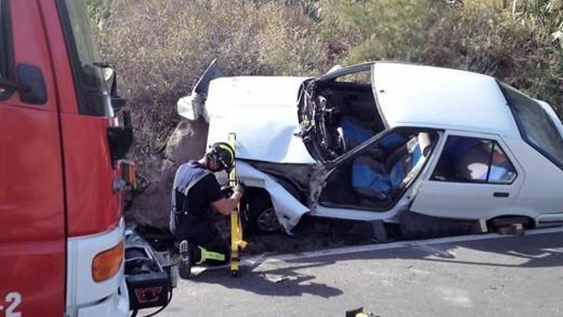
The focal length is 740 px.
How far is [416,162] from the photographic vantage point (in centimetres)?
749

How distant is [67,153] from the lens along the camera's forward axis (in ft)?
9.02

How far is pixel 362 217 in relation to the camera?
24.1 feet

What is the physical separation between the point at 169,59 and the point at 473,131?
14.2 ft

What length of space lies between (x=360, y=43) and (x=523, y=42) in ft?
8.95

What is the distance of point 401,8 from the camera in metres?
11.9

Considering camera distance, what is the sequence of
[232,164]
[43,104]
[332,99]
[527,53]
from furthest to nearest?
[527,53] > [332,99] > [232,164] > [43,104]

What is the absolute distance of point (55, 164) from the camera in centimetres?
274

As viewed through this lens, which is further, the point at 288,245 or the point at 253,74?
the point at 253,74

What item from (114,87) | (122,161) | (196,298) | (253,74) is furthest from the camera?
(253,74)

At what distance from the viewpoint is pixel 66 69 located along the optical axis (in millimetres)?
2778

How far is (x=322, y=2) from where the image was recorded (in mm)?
13509

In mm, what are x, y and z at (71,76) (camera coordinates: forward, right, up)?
(2789, -785, 307)

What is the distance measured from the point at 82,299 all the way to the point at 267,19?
379 inches

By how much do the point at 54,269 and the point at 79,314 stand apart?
0.21 metres

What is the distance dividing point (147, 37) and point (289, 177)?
4085 millimetres

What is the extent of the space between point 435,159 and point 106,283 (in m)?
4.84

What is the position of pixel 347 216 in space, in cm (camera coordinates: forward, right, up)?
(733, 65, -57)

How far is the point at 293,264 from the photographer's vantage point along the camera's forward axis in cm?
676

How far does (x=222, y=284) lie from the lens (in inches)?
246

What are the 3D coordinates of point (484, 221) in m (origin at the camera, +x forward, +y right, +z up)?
(7.64, 2.09, -0.65)

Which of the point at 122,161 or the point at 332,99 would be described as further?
the point at 332,99
